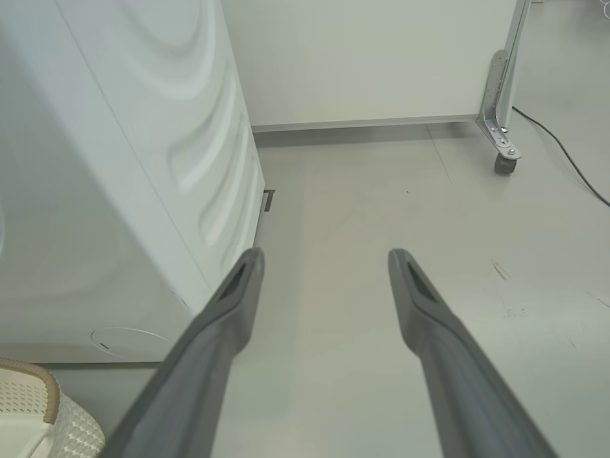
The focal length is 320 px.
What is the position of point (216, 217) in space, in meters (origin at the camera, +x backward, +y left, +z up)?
(-0.458, 0.126, 0.016)

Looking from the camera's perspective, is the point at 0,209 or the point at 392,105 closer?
the point at 0,209

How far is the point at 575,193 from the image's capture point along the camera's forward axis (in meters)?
0.673

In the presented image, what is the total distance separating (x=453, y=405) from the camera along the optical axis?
2.35 inches

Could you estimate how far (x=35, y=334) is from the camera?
15.57 inches

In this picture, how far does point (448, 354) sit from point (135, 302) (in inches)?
13.92

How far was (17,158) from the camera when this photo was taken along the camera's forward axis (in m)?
0.221

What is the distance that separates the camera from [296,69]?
0.787 metres

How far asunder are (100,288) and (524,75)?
1458 mm

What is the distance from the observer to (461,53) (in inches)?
29.23

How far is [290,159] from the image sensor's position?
90.7cm

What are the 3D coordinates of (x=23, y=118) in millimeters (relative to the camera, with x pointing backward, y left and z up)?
(-202, 176, 69)

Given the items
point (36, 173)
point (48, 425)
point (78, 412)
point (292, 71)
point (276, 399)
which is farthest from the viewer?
point (292, 71)

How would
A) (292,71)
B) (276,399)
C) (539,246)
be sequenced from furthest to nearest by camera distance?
(292,71), (539,246), (276,399)

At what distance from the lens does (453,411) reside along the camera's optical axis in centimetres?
5.9

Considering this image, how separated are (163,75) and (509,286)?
58.9cm

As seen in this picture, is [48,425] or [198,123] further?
[198,123]

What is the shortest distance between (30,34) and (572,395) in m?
0.647

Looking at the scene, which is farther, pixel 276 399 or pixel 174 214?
pixel 276 399

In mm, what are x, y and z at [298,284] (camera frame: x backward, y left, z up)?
(-579, 12, -102)

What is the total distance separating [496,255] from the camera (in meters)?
0.578

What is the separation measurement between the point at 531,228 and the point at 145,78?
0.687 m

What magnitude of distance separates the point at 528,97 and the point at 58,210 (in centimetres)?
128.6
